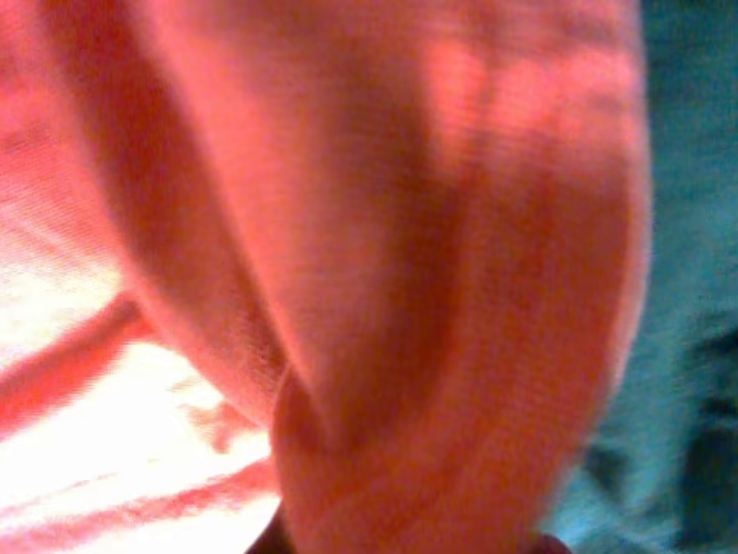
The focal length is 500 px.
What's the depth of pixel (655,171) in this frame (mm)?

It's about 77 mm away.

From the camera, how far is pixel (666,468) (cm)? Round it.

About 11 cm.

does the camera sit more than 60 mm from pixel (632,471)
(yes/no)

Yes.

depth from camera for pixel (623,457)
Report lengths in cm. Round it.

About 11 cm from the camera.

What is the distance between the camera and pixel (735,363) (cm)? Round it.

About 10 cm.

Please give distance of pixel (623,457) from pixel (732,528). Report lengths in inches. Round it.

It comes to 1 in.

